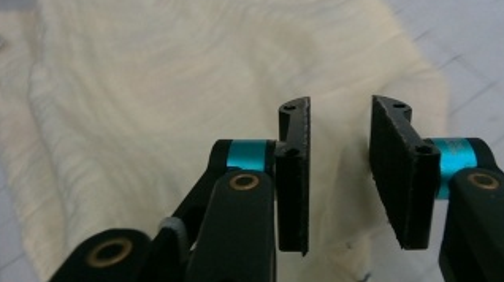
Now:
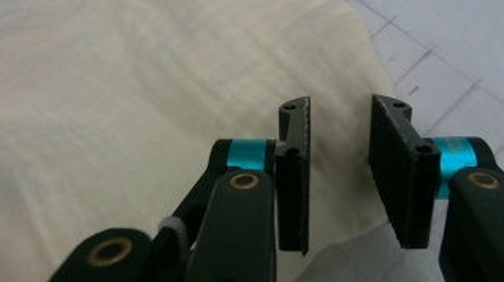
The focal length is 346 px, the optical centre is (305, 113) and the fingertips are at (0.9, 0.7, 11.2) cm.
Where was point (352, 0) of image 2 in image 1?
[454, 62]
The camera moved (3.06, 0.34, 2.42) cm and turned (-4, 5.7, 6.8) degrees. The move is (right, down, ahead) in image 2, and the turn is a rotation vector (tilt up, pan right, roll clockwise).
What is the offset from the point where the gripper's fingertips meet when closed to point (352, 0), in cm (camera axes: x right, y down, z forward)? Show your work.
In image 1: (454, 62)
Lens distortion: small
Corrected for the turn = (454, 62) rotated by (4, -5.7, -6.8) degrees = (408, 24)
Disparity in x = 408 - 352 = 56 px
Pixels from centre = 408 - 305 = 103 px
Depth = (focal length * move right - pixels from centre * move ahead) / disparity = (346 * 3.06 - 103 * 2.42) / 56 = (1058.76 - 249.26) / 56 = 809.5 / 56 = 14.5 cm
Right of the camera = (x - centre x) * depth / focal length = (352 - 305) * 14.5 / 346 = 2.0 cm
Down from the camera = (y - centre y) * depth / focal length = (0 - 113) * 14.5 / 346 = -4.7 cm
Offset = (right, down, depth) - fingertips = (2.0, -4.7, 14.5) - (0.9, 0.7, 11.2) = (1.1, -5.4, 3.3) cm
Is that point where the fingertips would close? no
